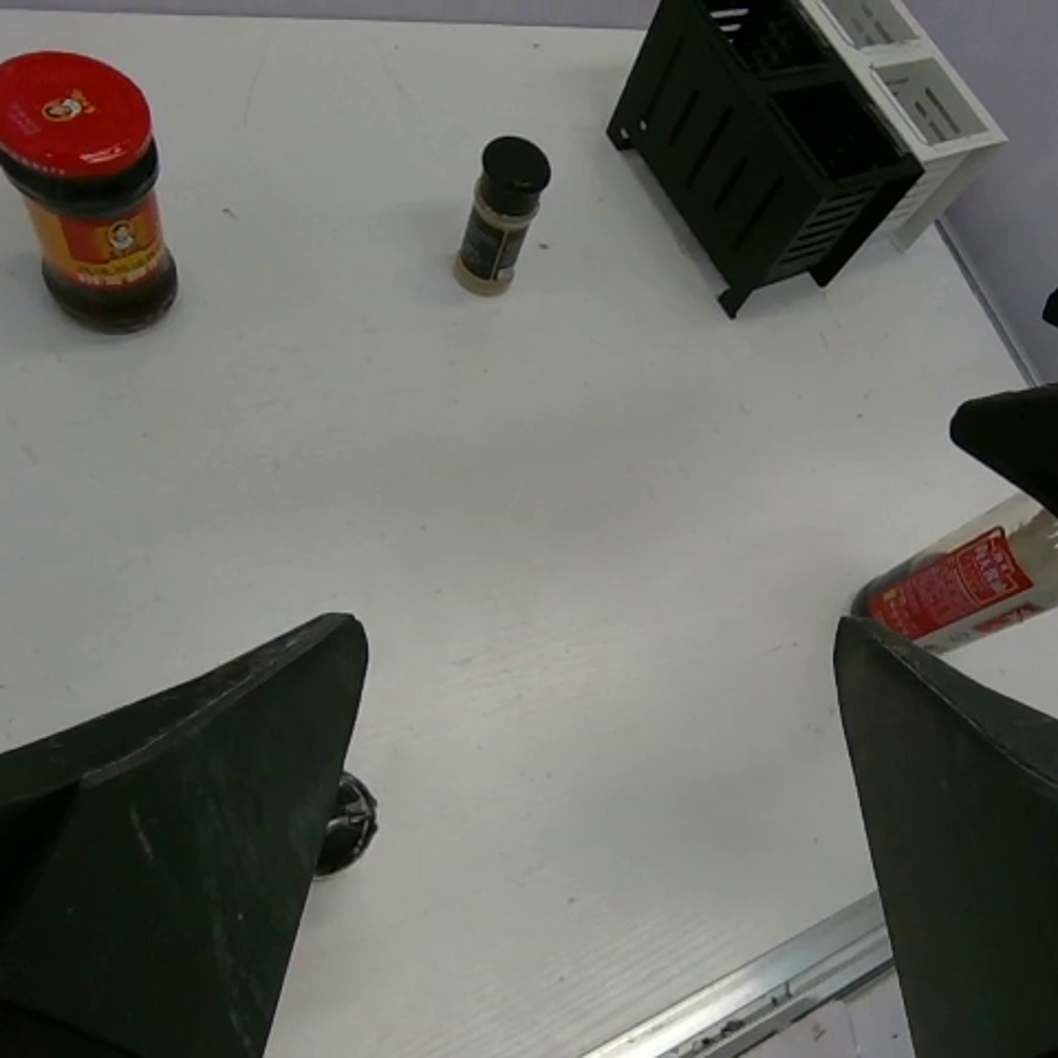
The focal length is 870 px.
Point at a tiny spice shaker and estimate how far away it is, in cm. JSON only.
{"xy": [514, 181], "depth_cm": 49.8}
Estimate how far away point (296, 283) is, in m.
0.54
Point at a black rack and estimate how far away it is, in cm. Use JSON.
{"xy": [748, 120], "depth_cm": 56.7}
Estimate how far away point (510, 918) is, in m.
0.44
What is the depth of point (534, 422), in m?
0.56
